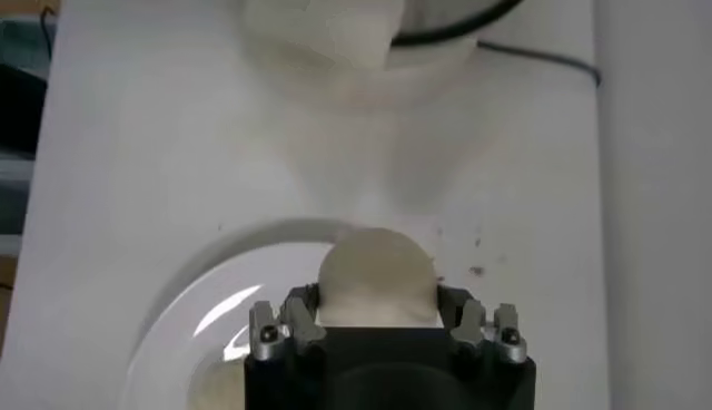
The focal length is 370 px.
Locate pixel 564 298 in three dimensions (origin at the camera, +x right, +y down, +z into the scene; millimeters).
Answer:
(231, 103, 410)

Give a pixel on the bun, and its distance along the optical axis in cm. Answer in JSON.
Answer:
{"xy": [377, 279], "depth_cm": 22.0}

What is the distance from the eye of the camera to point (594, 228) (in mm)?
423

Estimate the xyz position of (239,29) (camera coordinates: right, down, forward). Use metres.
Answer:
(-0.133, -0.195, 0.399)

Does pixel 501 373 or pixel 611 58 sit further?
pixel 611 58

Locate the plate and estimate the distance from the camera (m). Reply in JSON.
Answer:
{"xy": [201, 324], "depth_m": 0.346}

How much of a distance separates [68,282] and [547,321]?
1.626ft

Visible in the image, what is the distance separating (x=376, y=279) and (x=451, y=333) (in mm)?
70

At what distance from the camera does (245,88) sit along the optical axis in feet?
1.29

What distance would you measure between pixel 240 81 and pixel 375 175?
177 millimetres

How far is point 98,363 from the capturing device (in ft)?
1.12

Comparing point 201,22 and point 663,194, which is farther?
point 201,22

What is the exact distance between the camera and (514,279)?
0.41 m

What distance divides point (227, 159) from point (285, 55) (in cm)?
13.3

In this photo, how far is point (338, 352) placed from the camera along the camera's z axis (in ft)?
0.47

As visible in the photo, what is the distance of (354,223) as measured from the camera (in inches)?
15.33

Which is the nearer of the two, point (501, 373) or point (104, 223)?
point (501, 373)

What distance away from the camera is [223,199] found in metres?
0.38

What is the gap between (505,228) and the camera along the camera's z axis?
41.0cm
